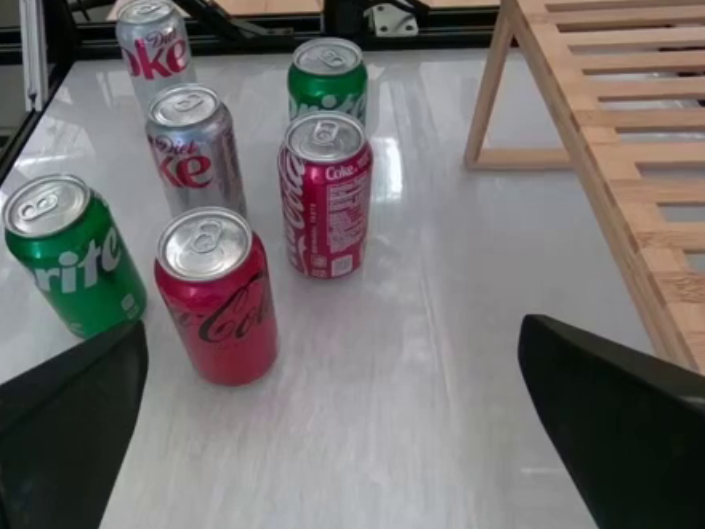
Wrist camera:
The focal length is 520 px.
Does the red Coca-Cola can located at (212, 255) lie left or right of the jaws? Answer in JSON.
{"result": "left"}
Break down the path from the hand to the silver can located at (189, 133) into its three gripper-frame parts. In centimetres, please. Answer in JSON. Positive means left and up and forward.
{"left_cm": 7.8, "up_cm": 1.0, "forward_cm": 28.0}
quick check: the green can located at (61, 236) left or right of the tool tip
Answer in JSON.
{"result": "left"}
